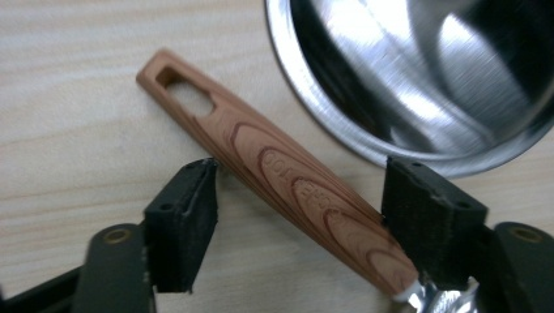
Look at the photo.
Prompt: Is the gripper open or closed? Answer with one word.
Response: Open

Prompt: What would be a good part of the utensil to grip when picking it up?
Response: The middle of its brown handle

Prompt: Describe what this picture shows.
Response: A utensil with a brown wood-patterned handle lies on a pale wood-grain surface next to a shiny metal bowl-like container, with black gripper fingers at the bottom of the view.

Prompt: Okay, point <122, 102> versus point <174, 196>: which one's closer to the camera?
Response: point <174, 196>

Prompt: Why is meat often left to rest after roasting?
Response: To help it keep its juices

